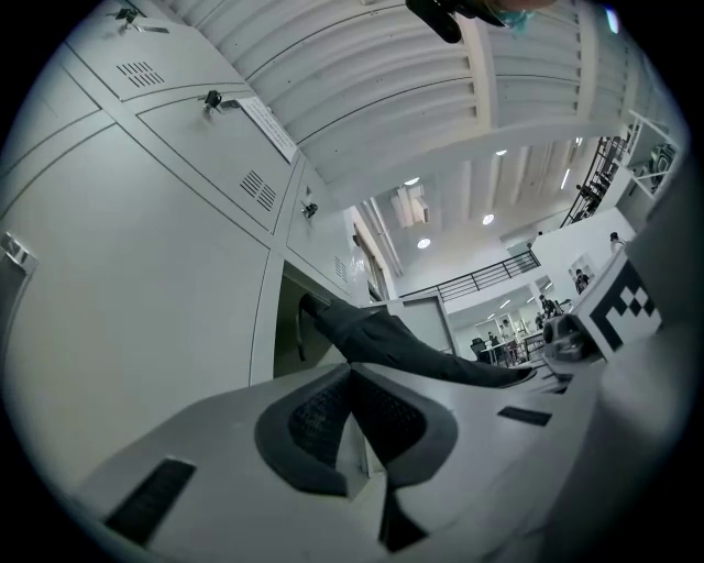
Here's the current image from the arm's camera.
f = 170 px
From where this photo was taken, how far away is the point at (369, 211)? No need to be exact. Answer in a sentence.
=> From the lens, the point at (369, 211) is about 4.2 metres away.
How far back from the lens is the point at (352, 162)? No need to be exact. Answer in a sentence.
=> Along the camera's viewing axis, the point at (352, 162) is 1.4 metres out.
What's the length of the vector from the umbrella at (407, 350) to the point at (473, 274)? No need to be exact. Reply in plain English.
=> Straight-line distance, the umbrella at (407, 350) to the point at (473, 274): 7.2 metres.
What distance separates the point at (377, 153) from the point at (228, 175)? No need to be exact. Answer in a sentence.
=> The point at (377, 153) and the point at (228, 175) sit about 1.6 metres from each other.
What's the camera depth reading for the point at (299, 207)? No need to be exact. Answer in a sentence.
=> Judging by eye, the point at (299, 207) is 0.4 metres from the camera.
Of the point at (228, 175) and the umbrella at (407, 350), which sits deeper in the scene? Answer in a sentence.
=> Of the two, the point at (228, 175) and the umbrella at (407, 350), the farther is the point at (228, 175).
